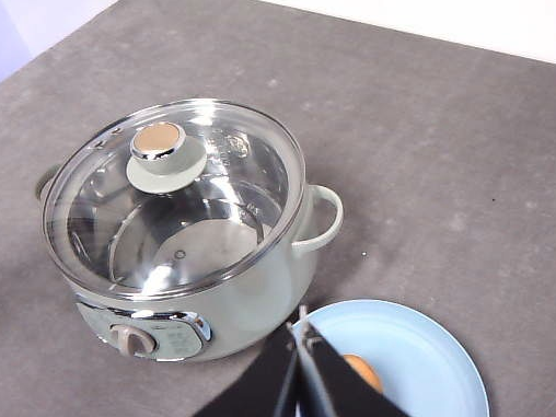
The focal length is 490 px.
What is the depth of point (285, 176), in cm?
47.1
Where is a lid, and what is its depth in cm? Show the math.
Location: (183, 169)
Edge pixels: (48, 241), (301, 156)
Apparent span = sqrt((301 - 48)^2 + (241 - 156)^2) = 267 px
Physical span ≈ 23.5 cm
Depth = focal length * physical span / apparent span = 490 * 23.5 / 267 = 43.1 cm
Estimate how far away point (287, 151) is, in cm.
47.2
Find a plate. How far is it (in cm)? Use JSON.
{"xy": [430, 379], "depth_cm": 45.2}
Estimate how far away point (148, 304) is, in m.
0.38
